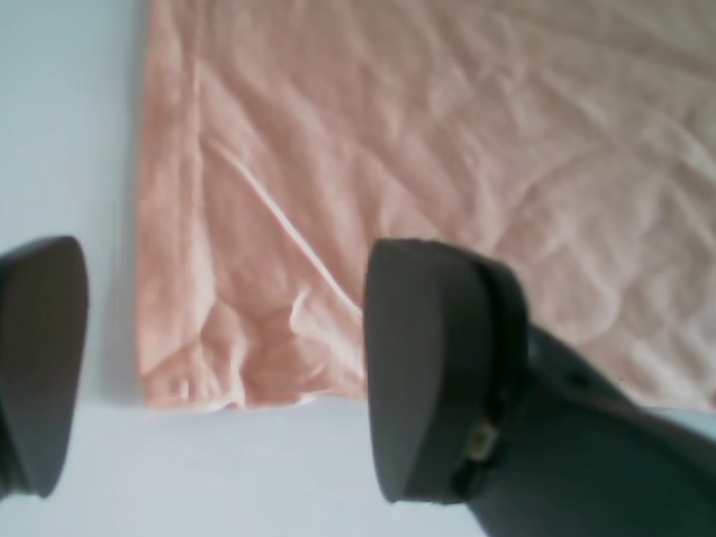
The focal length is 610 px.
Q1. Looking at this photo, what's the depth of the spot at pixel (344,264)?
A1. 24.0 centimeters

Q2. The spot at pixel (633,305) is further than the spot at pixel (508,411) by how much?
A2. 19.6 centimeters

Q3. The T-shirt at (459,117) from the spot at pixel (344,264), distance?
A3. 8.5 centimeters

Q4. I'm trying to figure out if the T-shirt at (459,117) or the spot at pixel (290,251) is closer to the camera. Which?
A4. the spot at pixel (290,251)

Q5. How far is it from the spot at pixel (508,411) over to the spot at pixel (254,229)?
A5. 16.5 centimeters

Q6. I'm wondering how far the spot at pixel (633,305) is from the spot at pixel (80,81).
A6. 24.1 centimeters

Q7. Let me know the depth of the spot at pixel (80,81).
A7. 22.9 centimeters

